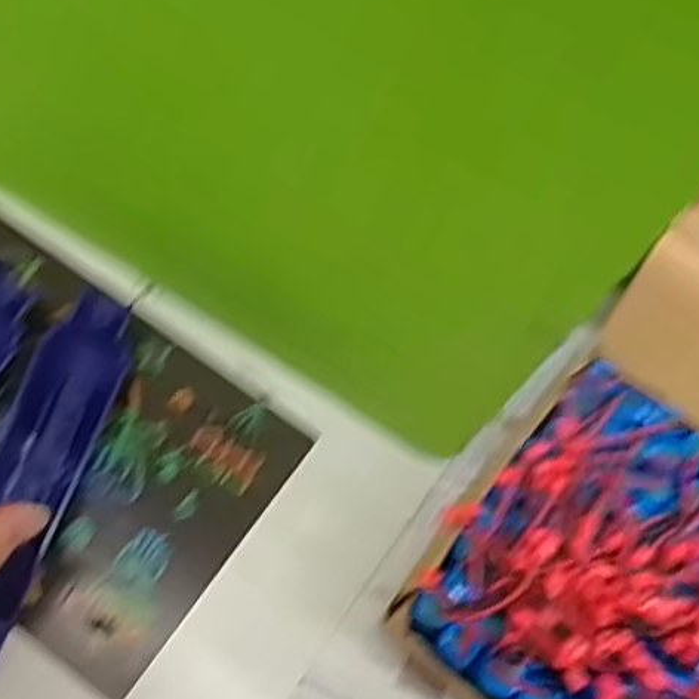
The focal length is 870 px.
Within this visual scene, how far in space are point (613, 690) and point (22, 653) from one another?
219 millimetres

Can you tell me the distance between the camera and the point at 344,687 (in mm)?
356

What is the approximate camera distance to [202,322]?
0.40 metres

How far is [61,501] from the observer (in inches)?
13.70

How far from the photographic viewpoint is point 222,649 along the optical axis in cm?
35.2

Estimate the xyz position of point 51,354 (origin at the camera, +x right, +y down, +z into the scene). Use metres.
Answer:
(-0.130, 0.002, 0.368)

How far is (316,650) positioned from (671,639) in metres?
0.14

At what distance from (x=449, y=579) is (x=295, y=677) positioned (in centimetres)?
7.9

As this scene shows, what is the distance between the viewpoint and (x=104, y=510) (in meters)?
0.37

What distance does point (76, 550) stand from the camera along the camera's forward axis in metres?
0.35

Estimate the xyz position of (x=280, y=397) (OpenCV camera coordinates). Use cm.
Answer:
(-3.3, 2.3, 39.9)

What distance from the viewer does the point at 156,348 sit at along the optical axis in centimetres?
39.7

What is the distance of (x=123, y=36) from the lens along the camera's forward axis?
0.54 metres

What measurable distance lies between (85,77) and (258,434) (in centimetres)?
28.0

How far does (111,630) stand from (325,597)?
0.09 metres

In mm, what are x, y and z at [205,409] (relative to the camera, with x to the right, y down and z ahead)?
(-66, 28, 390)

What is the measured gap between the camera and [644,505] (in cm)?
35.6
